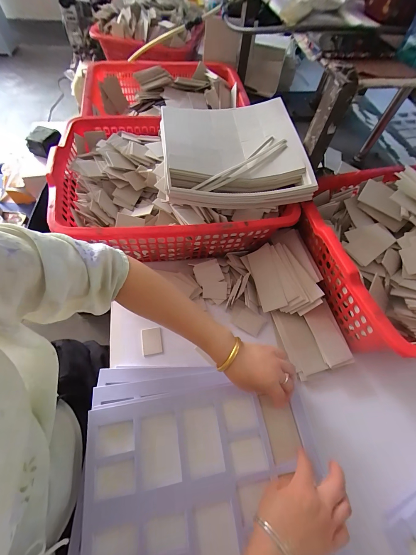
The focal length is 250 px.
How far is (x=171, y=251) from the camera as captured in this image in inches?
21.15

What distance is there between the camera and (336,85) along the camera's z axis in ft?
1.266

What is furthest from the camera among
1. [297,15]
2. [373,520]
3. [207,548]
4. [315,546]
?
[297,15]

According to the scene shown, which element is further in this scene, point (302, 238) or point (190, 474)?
point (302, 238)

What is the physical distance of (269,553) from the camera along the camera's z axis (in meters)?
0.267

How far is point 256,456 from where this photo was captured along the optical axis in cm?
38.0

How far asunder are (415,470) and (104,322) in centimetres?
129.5

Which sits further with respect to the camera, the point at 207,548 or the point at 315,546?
the point at 207,548

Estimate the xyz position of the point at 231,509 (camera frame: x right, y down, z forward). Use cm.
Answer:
(3.3, 32.5, 34.5)

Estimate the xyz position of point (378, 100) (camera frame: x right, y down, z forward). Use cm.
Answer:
(64.4, -67.1, 93.5)

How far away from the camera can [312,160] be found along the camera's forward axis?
1.599 feet

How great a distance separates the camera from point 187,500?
1.142 ft

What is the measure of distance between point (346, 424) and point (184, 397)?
0.308 m

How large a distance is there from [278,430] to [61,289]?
0.401 metres

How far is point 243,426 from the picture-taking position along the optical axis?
0.399 metres

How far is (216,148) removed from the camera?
1.676 feet

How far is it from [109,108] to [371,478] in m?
1.188

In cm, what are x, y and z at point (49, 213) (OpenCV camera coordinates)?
(-28.0, -11.3, 43.6)

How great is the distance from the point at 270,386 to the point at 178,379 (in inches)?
6.51

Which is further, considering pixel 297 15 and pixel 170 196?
pixel 297 15

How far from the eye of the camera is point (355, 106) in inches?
34.14

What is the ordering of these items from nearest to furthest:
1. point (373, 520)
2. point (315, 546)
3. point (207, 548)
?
point (315, 546) < point (207, 548) < point (373, 520)

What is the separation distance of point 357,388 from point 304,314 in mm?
179
